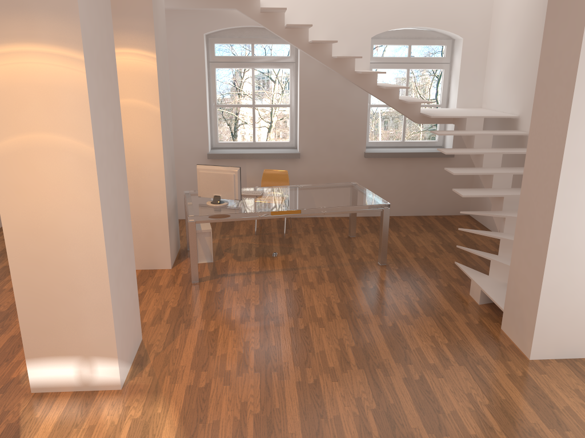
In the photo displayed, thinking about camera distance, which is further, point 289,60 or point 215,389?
point 289,60

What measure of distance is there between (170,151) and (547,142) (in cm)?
391

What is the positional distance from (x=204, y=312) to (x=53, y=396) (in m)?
1.52

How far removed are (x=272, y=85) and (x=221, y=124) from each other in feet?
3.81

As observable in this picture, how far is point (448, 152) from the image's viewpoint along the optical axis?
5.80m

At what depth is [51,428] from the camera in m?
3.27

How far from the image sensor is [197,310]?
15.8 feet

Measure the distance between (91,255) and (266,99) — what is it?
6399 mm

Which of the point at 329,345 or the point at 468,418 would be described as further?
the point at 329,345

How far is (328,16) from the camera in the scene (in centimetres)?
689

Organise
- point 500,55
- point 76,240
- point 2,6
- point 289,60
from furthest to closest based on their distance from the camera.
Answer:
1. point 289,60
2. point 500,55
3. point 76,240
4. point 2,6

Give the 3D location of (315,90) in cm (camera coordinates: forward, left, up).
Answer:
(717, -33, 182)

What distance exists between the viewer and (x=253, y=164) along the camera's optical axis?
292 inches

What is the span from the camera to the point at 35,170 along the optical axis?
3.15 metres

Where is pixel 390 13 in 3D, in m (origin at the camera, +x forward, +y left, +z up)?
(6.92, -1.34, 2.81)

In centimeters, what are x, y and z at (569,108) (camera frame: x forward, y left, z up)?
(348, -190, 76)

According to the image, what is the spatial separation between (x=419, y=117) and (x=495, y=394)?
404cm

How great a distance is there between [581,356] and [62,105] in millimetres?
4241

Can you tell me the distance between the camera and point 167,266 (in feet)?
18.9

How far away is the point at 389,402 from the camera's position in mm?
3529

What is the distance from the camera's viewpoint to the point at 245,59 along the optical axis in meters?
7.29

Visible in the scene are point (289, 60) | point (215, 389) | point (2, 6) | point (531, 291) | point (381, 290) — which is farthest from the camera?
point (289, 60)

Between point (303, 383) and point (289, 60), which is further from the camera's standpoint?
point (289, 60)
